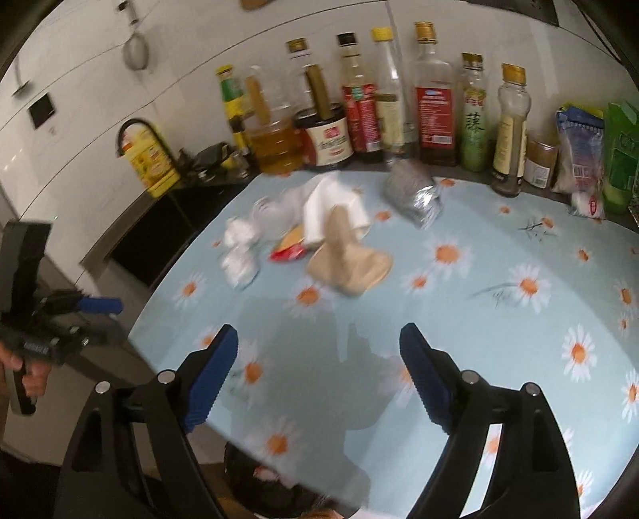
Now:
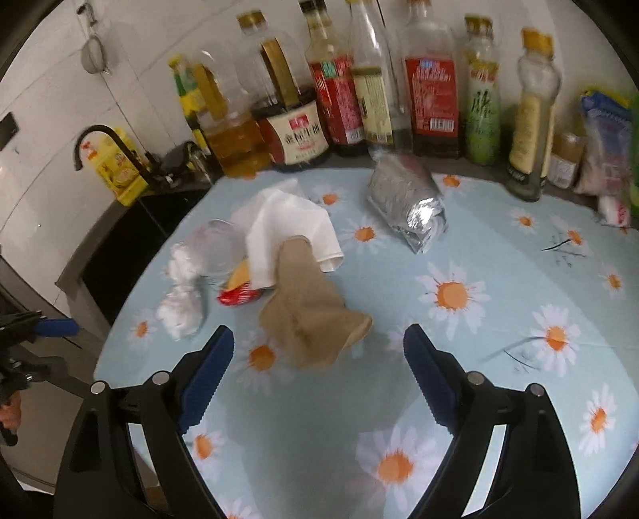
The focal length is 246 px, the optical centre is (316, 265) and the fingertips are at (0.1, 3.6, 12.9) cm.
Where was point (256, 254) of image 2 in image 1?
[311, 218]
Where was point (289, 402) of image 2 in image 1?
[331, 324]
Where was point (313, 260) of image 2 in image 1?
[350, 227]
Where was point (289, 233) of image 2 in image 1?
[336, 205]
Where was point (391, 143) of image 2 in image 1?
[402, 152]
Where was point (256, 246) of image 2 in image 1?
[311, 212]
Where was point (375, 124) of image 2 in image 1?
[390, 137]
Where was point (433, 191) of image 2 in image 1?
[433, 183]
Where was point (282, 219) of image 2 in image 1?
[331, 196]
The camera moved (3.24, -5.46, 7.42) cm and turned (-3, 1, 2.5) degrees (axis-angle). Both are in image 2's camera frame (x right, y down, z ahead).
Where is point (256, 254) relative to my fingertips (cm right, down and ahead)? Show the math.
Same point in image 1: (311, 218)
Lens distortion: small
With the camera's turn undone = (311, 218) rotated by (3, -1, -2.5) degrees = (304, 205)
Shift in y = 205 - 254 = -49 px
Pixels from centre = 205 - 265 = -60 px
Depth = (focal length * move down - pixels from centre * move ahead) / shift = (246 * (-5.46) - (-60) * 7.42) / (-49) = (-1343.16 - (-445.2)) / (-49) = -897.96 / (-49) = 18.3 cm
Right of the camera = (x - centre x) * depth / focal length = (256 - 316) * 18.3 / 246 = -4.5 cm
Down from the camera = (y - centre y) * depth / focal length = (254 - 265) * 18.3 / 246 = -0.8 cm
Offset = (right, down, depth) - fingertips = (-4.5, -0.8, 18.3) - (0.1, 3.6, 12.9) = (-4.6, -4.4, 5.4) cm
Between the fingers? no
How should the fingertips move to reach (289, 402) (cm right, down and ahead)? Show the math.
Same point in image 1: (331, 324)
Lens distortion: too large to triangulate
Estimated depth ≈ 15.8 cm
Right of the camera ≈ -2.0 cm
Down from the camera ≈ 10.0 cm
Offset = (right, down, depth) - fingertips = (-2.0, 10.0, 15.8) - (0.1, 3.6, 12.9) = (-2.1, 6.4, 2.9) cm
Between the fingers? no
